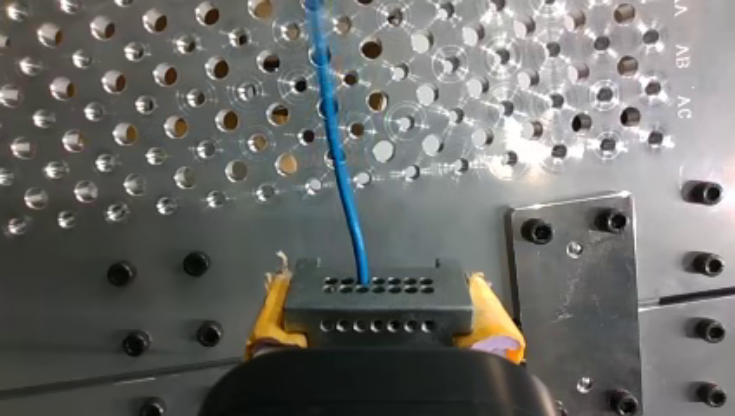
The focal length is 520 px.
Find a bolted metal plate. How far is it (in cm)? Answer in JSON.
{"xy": [574, 271], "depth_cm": 21.8}
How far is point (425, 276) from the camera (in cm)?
12.0
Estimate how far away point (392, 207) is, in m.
0.215
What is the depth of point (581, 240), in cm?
21.6
